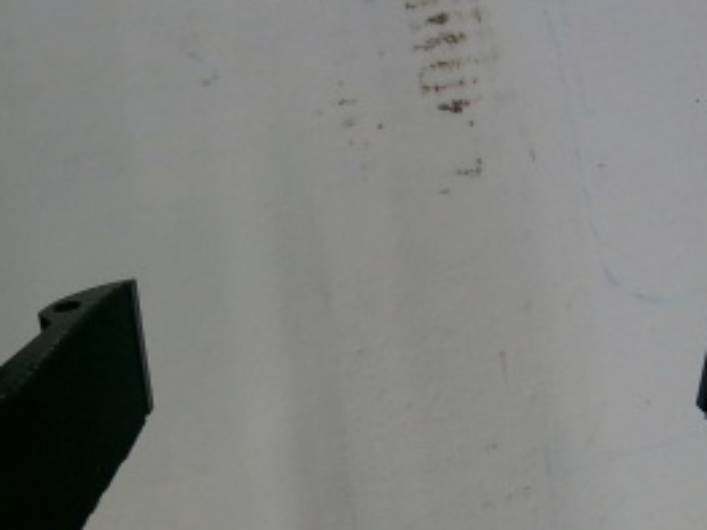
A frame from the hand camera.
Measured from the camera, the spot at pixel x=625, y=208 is 0.303 meters away.
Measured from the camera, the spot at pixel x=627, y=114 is 0.308 meters away.
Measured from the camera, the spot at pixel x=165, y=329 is 0.260 meters away.
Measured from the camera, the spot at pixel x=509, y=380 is 0.286 meters away.
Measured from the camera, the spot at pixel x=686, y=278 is 0.306 meters away.
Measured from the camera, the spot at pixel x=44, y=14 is 0.262 meters away.
